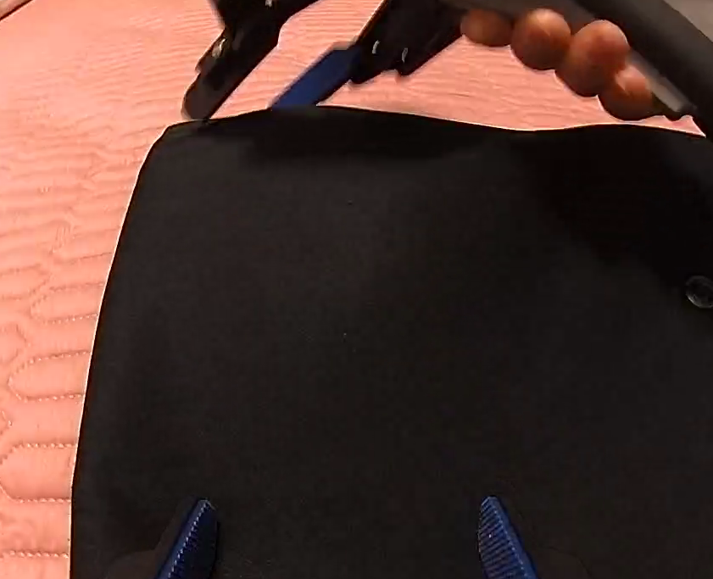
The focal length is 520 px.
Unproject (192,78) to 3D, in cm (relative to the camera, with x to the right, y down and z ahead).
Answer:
(-11.4, -15.5, 34.5)

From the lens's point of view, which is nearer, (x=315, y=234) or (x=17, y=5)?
(x=315, y=234)

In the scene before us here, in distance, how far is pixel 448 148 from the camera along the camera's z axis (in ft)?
0.721

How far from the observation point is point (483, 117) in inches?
12.00

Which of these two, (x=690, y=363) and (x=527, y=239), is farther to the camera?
(x=527, y=239)

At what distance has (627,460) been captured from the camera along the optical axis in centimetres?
12.7

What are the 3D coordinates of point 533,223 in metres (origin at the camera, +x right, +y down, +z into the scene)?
(0.067, -0.027, 0.192)

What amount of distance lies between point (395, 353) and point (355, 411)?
0.023 m

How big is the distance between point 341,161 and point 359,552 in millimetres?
151

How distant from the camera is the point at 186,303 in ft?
0.534

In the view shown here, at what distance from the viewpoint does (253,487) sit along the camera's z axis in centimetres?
12.1

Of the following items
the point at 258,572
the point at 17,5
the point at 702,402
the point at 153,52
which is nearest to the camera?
the point at 258,572

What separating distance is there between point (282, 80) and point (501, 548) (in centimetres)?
32.3

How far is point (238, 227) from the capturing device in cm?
18.7

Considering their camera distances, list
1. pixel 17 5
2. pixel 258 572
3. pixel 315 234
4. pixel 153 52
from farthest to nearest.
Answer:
1. pixel 17 5
2. pixel 153 52
3. pixel 315 234
4. pixel 258 572

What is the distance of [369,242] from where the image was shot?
18.1cm

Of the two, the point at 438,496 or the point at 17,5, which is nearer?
the point at 438,496

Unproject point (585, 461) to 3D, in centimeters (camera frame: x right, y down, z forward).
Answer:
(6.3, 4.5, 12.8)

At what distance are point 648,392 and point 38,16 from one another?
866 millimetres

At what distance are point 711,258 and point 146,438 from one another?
22.3 centimetres

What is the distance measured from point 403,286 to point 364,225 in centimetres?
3.1

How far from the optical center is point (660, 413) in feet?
0.455

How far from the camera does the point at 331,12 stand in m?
0.479
